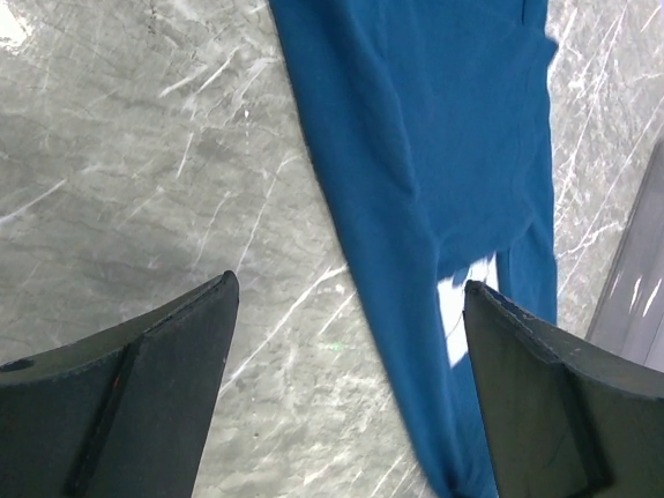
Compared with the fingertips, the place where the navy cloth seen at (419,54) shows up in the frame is higher.
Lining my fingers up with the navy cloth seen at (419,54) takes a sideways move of 3 cm right.
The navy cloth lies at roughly 26 cm from the camera.
